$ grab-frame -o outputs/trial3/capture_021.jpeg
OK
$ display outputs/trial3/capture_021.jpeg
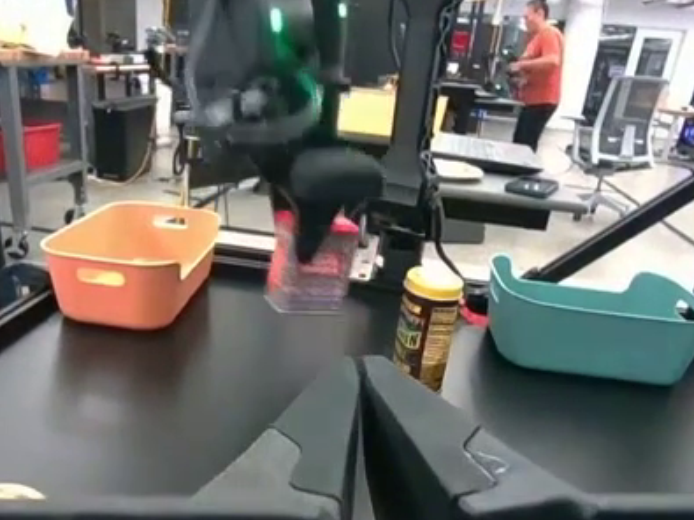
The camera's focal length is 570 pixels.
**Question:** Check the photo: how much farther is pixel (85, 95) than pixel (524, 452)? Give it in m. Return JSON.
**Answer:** {"estimate_m": 2.75}

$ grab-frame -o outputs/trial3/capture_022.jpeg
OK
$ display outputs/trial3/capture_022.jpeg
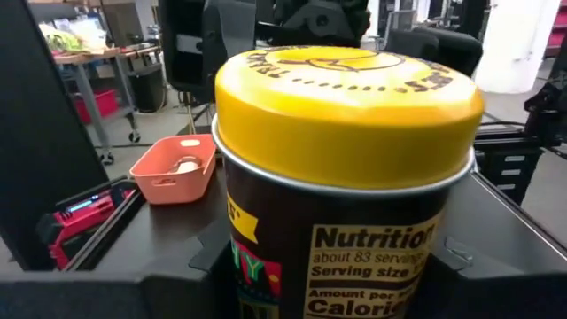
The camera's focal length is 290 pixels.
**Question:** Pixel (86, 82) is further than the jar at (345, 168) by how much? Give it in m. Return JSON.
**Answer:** {"estimate_m": 2.44}

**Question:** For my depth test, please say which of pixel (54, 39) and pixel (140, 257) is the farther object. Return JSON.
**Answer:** {"estimate": "pixel (54, 39)"}

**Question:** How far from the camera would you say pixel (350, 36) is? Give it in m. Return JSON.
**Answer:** {"estimate_m": 0.18}

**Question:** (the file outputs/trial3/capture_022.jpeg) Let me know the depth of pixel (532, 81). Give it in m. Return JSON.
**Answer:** {"estimate_m": 3.53}

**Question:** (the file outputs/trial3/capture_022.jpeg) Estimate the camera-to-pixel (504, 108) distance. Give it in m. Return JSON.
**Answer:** {"estimate_m": 3.13}

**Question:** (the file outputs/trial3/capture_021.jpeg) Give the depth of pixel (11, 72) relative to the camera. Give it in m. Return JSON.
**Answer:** {"estimate_m": 2.52}

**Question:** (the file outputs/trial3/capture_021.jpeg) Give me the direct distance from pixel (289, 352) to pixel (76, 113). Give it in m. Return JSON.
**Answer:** {"estimate_m": 3.18}

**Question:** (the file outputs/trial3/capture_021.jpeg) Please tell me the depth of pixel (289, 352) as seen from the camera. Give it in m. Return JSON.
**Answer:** {"estimate_m": 0.56}

